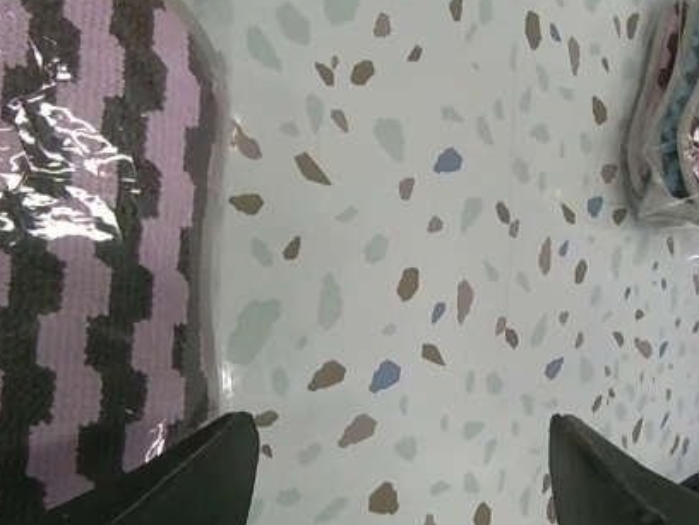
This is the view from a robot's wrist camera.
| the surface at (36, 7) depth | 149 millimeters |
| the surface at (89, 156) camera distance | 156 millimeters |
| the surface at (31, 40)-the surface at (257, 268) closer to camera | the surface at (31, 40) |
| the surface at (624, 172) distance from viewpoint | 416 millimeters |
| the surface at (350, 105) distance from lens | 272 millimeters |
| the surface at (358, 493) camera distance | 284 millimeters |
